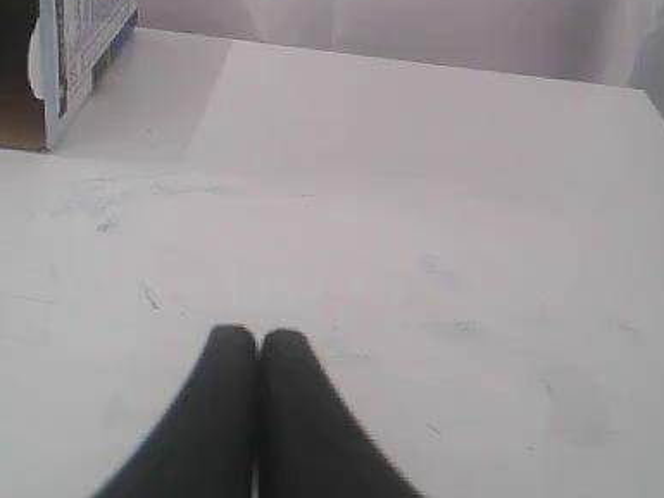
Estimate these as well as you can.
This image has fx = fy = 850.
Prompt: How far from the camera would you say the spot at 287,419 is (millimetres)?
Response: It's roughly 92 millimetres from the lens.

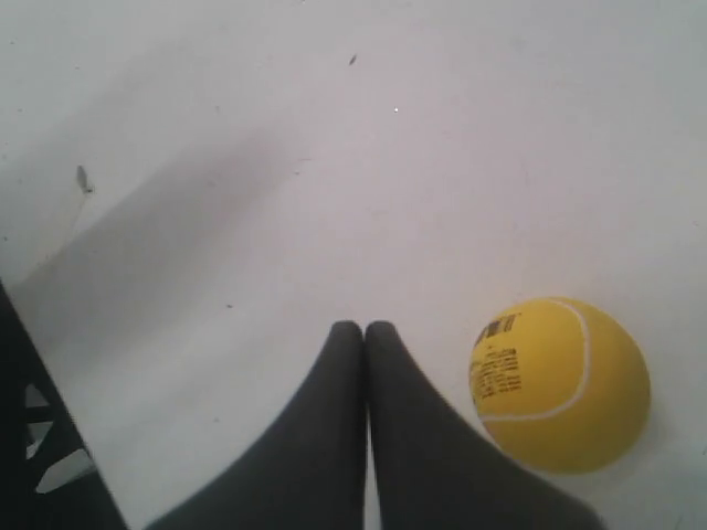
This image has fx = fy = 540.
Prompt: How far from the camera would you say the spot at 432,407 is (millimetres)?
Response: It's roughly 90 millimetres from the lens.

